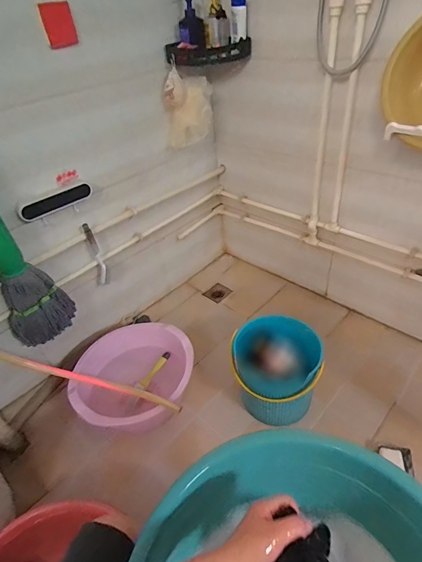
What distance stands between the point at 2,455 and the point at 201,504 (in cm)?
84.4

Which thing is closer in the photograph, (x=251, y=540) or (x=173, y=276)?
(x=251, y=540)

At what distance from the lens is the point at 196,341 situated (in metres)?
1.419

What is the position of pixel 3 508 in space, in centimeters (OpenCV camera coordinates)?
(-45.9, 50.6, 75.6)

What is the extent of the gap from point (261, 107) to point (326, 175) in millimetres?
366

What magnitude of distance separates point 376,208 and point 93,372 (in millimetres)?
1100

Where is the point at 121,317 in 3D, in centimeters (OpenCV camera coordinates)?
(-37.5, 15.5, 143.0)

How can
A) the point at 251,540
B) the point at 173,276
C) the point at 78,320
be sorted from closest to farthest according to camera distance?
the point at 251,540, the point at 78,320, the point at 173,276

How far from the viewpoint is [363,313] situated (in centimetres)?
139.7

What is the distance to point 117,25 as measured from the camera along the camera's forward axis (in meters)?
1.066

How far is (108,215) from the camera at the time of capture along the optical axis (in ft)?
3.880

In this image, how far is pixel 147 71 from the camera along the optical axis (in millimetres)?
1230

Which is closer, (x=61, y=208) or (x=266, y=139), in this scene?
(x=61, y=208)

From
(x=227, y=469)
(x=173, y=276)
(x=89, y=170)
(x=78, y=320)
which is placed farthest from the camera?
(x=173, y=276)

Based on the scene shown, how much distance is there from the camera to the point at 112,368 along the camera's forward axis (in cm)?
122.0

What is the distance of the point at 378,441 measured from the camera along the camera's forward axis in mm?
988

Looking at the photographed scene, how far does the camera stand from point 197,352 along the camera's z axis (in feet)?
4.471

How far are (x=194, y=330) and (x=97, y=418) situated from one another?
22.38 inches

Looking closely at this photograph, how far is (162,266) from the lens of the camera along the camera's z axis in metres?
1.482

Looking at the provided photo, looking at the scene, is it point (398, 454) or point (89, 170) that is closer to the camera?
point (398, 454)

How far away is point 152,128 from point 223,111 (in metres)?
0.295

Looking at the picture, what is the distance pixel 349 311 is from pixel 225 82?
101.4 centimetres

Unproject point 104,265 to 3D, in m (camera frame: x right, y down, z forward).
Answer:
(-0.389, -0.059, 1.250)
